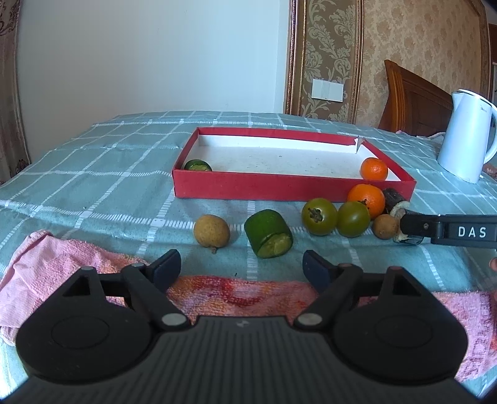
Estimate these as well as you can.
front-most of the mandarin, the small longan near (x=384, y=226):
The small longan
closer to viewer the red tray vs the brown longan near (x=211, y=230):
The brown longan
the green cut cylinder vs the wooden headboard nearer camera:
The green cut cylinder
